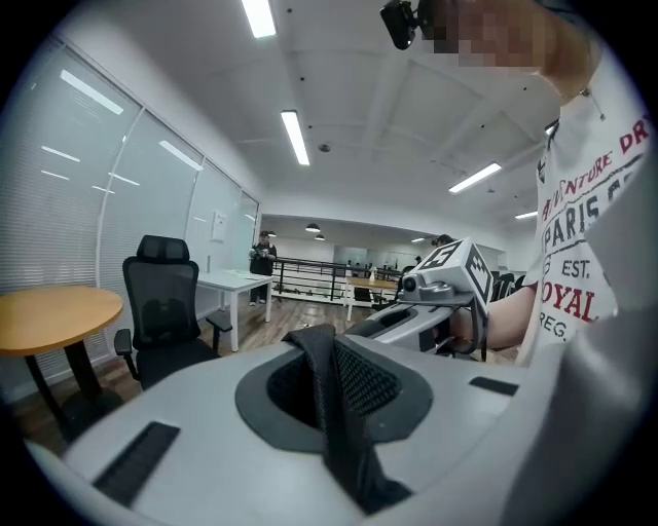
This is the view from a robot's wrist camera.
Say the depth of pixel <348, 123>. Reply in plain English. Answer: It's about 7.5 feet away.
Say the depth of pixel <356, 120>. Reply in plain English. Answer: It's about 7.2 feet away.
Say the depth of pixel <203, 261>. Reply in plain English. Answer: It's about 6.3 feet away.
Say the depth of pixel <218, 246>. Reply in plain English. Answer: It's about 7.4 feet away.
Say the depth of pixel <339, 130>. Reply in plain English. Answer: It's about 8.1 feet away.
Say the depth of pixel <297, 147>. Reply in plain English. Answer: It's about 6.9 feet away.
